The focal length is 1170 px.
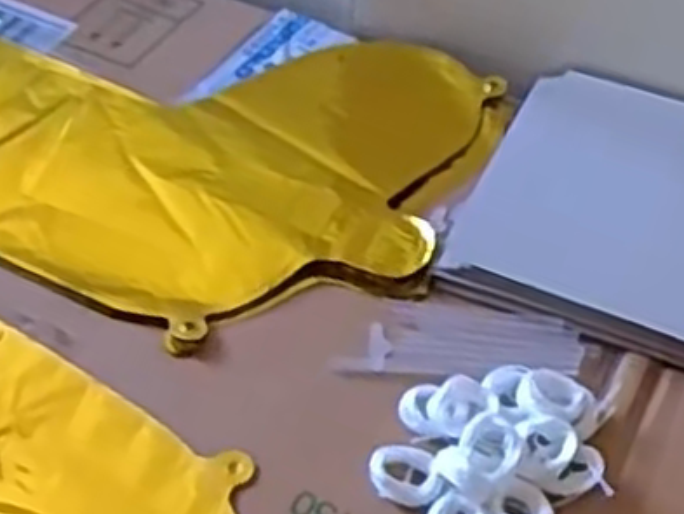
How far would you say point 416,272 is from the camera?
1.804ft

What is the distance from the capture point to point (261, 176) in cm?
59.5

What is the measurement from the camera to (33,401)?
1.611 ft

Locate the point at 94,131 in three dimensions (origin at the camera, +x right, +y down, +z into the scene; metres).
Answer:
(-0.130, -0.066, 0.611)

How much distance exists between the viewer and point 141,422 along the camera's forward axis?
19.09 inches

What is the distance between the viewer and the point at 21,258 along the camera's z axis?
54.8 cm

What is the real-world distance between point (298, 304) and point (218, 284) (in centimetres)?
3.8

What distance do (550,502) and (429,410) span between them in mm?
61

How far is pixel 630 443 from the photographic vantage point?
0.495 meters

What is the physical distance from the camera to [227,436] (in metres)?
0.484

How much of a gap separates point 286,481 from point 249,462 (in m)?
0.017

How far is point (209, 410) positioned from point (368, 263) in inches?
4.32

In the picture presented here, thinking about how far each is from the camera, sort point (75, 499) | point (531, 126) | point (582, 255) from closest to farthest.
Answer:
point (75, 499), point (582, 255), point (531, 126)

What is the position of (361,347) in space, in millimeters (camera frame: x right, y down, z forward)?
(8, 40, 520)

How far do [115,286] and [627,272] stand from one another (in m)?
0.238

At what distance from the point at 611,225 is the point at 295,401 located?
7.23 inches

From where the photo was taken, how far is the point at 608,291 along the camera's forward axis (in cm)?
54.8

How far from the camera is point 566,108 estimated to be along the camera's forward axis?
0.633 meters

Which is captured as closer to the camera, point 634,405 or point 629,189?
point 634,405

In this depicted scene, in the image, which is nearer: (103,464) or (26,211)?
(103,464)

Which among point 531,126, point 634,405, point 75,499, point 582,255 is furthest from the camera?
point 531,126

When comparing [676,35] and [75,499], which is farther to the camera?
[676,35]

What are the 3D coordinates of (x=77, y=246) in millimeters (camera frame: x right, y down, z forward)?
(-126, -5, 553)
